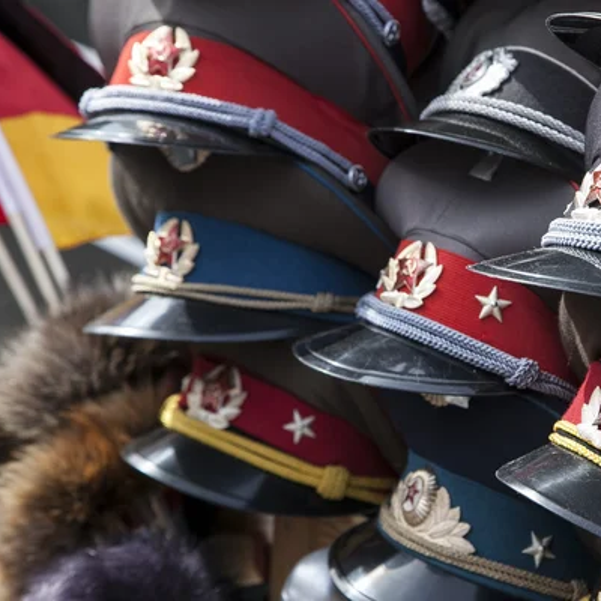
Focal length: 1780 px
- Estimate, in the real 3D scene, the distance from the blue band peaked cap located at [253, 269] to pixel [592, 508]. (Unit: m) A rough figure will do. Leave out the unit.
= 0.4
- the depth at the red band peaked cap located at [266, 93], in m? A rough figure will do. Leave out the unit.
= 1.2
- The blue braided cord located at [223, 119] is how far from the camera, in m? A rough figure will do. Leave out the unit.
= 1.2
